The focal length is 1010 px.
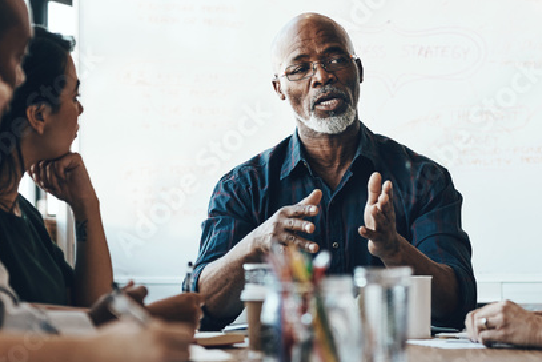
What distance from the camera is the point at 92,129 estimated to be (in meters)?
3.68

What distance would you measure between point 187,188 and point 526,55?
1.27m

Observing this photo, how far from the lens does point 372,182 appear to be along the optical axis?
1972 millimetres

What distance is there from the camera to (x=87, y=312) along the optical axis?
155cm

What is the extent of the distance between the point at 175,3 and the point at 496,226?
1.39m

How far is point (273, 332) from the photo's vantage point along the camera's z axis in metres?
1.12

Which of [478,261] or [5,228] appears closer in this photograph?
[5,228]

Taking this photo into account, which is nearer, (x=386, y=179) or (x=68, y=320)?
(x=68, y=320)

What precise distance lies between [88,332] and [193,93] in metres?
2.24

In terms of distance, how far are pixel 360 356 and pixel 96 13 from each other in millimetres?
2759

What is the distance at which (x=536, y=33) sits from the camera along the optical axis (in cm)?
341

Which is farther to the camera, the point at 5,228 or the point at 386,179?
the point at 386,179

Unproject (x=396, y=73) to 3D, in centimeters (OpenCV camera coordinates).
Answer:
(44, -37, 351)

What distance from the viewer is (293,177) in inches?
103

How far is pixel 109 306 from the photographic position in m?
1.62

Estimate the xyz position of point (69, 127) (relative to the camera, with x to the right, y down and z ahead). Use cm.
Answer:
(-45, -12, 228)

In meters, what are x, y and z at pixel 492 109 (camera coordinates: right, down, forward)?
(0.76, -0.25, 3.45)

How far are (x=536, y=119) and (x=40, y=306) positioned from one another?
2209mm

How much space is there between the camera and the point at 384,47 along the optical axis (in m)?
3.52

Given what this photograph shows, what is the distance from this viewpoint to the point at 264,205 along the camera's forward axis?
102 inches

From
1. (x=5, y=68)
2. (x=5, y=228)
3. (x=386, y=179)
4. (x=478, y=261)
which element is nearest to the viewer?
(x=5, y=68)

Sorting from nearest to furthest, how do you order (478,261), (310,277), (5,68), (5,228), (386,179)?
(310,277) → (5,68) → (5,228) → (386,179) → (478,261)

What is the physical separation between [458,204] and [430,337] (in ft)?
2.35
